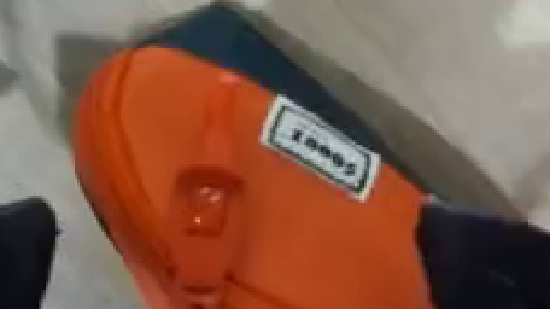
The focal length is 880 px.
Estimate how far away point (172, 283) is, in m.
0.23
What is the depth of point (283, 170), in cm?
25.0
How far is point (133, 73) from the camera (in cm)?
25.7
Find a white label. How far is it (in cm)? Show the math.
Pixel: (297, 133)
Edges: (268, 117), (373, 178)
Apparent size = √((373 - 268)² + (178 - 117)²) = 121 px
True size ≈ 3.6 cm
Distance = focal length · true size / apparent size = 880 · 3.6 / 121 = 26.2 cm
